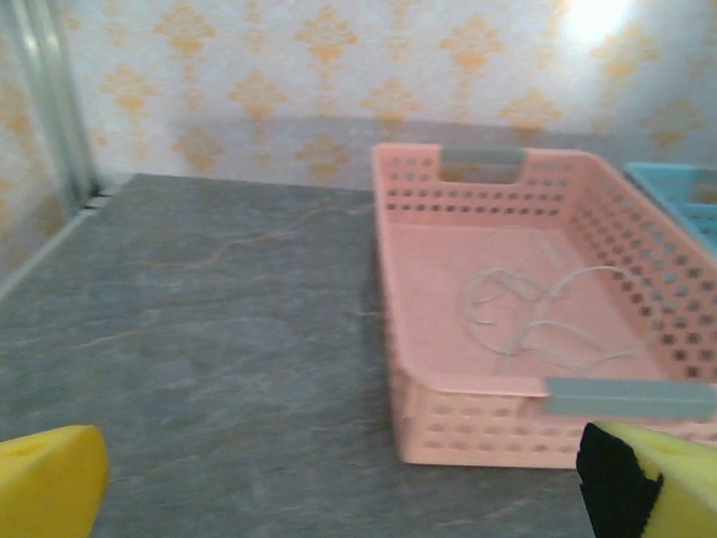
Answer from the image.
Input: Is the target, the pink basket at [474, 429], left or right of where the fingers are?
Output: right
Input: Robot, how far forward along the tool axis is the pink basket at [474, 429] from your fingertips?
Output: 113 millimeters
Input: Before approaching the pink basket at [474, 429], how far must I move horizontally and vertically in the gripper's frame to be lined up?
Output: 68 millimeters right / 104 millimeters down
